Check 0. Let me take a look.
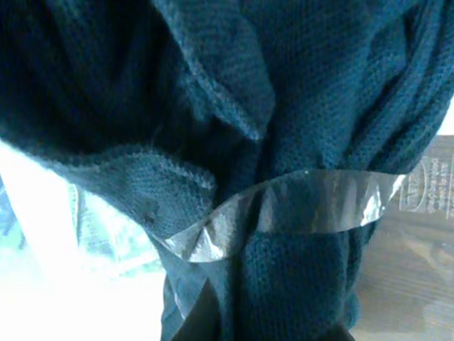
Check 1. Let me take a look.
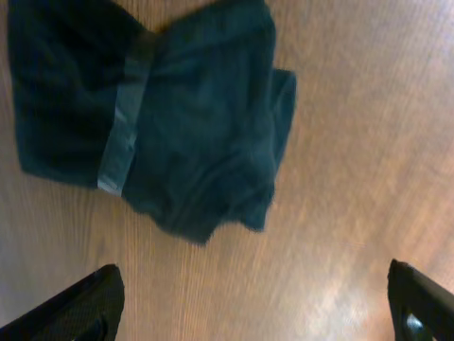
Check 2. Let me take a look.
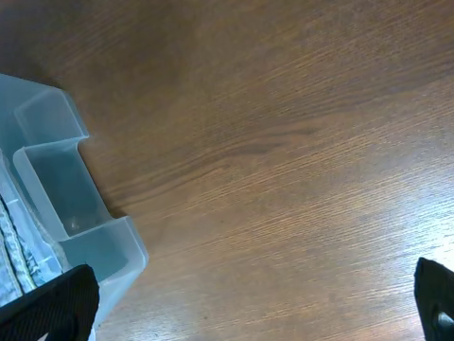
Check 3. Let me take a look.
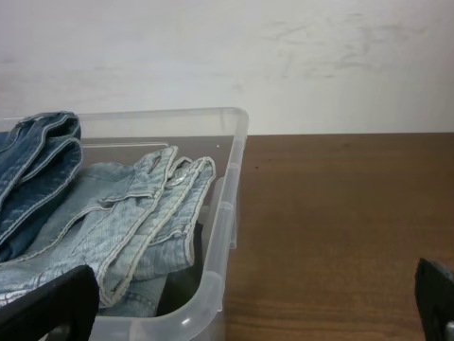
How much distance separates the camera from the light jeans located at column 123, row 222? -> 21.5 centimetres.
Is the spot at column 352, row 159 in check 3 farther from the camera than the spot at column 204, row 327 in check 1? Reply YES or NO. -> YES.
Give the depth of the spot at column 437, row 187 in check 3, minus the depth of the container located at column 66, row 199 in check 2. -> 8.8 centimetres.
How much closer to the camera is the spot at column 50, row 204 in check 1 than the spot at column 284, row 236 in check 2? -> 7.6 centimetres.
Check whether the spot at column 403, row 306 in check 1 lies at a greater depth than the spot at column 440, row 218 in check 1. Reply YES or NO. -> NO.
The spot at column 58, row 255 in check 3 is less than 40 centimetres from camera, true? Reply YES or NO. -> YES.
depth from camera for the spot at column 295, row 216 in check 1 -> 20.0 centimetres.
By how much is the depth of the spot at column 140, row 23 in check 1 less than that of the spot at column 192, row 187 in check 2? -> 18.0 centimetres.
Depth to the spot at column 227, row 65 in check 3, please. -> 57.5 centimetres.
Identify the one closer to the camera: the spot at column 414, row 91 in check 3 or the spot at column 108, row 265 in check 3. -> The spot at column 108, row 265 in check 3.
